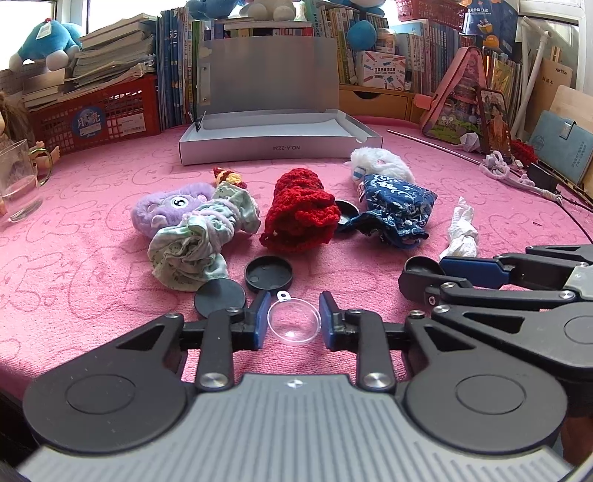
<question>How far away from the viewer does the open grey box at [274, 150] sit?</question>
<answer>37.3 cm.</answer>
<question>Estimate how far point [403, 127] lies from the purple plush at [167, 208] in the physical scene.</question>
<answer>60.8 cm.</answer>
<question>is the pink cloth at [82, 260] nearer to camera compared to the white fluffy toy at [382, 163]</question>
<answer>Yes.</answer>
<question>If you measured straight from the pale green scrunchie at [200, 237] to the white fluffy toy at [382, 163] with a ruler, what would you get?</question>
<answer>21.1 cm.</answer>
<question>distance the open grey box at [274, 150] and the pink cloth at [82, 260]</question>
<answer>27.9 cm.</answer>
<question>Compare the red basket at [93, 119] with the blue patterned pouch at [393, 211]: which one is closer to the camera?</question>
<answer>The blue patterned pouch.</answer>
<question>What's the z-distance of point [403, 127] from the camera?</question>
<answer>62.0 cm.</answer>
